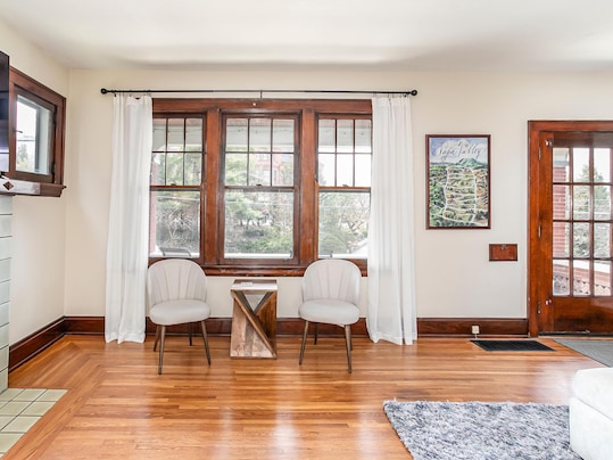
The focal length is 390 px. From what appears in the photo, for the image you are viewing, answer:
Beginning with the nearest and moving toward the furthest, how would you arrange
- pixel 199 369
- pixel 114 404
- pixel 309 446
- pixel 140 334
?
pixel 309 446, pixel 114 404, pixel 199 369, pixel 140 334

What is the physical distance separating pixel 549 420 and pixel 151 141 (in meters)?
3.77

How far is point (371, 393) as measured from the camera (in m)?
2.70

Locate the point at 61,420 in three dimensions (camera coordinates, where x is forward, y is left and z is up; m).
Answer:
(2.23, 1.44, -1.12)

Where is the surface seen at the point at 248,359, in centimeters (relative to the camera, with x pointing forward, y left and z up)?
(324, 49, -108)

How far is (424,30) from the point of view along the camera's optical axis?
9.84 ft

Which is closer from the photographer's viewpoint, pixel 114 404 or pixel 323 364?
pixel 114 404

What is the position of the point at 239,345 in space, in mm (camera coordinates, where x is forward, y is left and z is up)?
(3280, 575, -982)

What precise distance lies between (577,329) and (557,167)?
64.6 inches

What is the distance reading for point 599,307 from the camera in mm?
4025

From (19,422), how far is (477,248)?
3.93m

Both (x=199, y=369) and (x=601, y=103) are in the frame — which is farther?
(x=601, y=103)

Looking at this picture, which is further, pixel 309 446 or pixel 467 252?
pixel 467 252

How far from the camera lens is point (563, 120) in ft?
13.0

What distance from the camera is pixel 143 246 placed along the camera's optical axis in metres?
3.57

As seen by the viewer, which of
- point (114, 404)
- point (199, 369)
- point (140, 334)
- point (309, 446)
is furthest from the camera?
point (140, 334)

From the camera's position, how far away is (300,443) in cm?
209

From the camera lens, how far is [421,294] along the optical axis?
3.95 meters

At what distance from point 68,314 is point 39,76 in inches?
87.9

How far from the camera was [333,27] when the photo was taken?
2925mm

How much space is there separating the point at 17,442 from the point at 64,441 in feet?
0.79

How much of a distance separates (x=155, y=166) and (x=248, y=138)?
0.98 metres

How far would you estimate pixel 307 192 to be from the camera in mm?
3862
